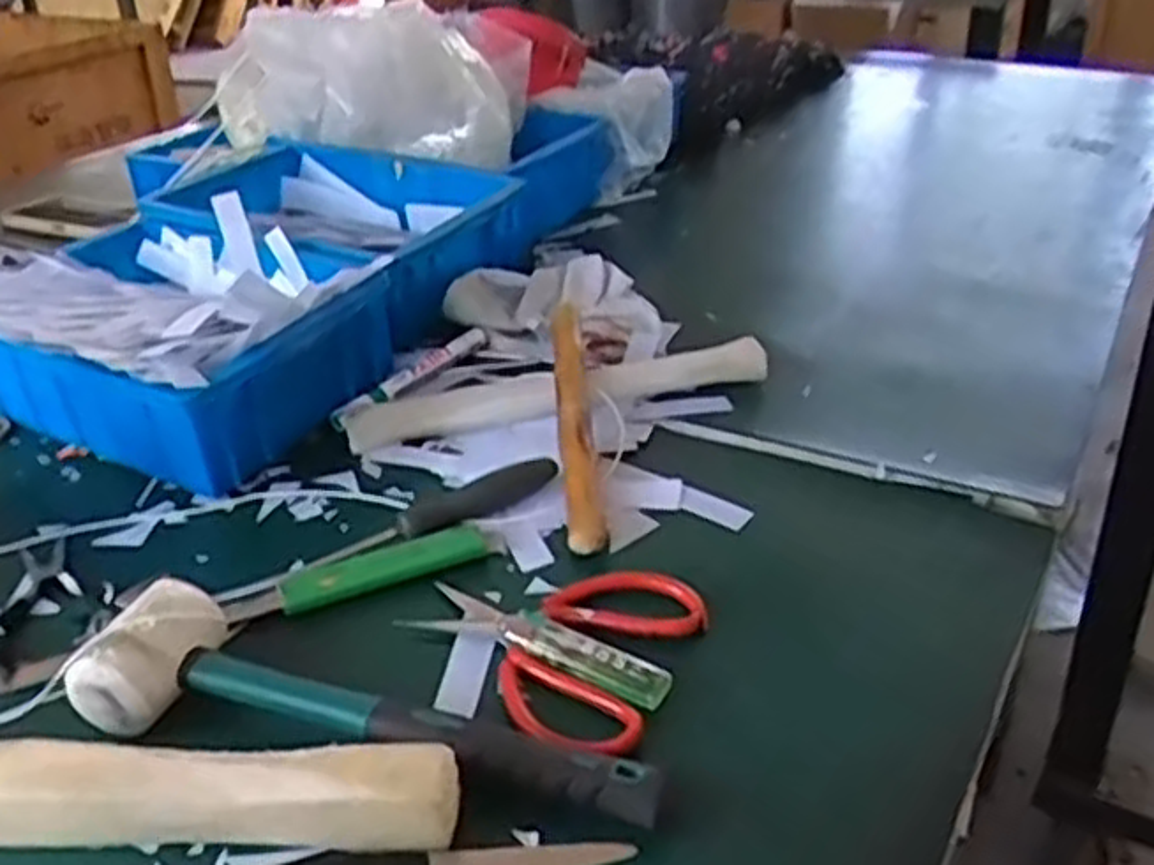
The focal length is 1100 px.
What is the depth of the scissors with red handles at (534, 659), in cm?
57.4
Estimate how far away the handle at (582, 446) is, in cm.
71.6
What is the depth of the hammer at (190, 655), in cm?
51.3
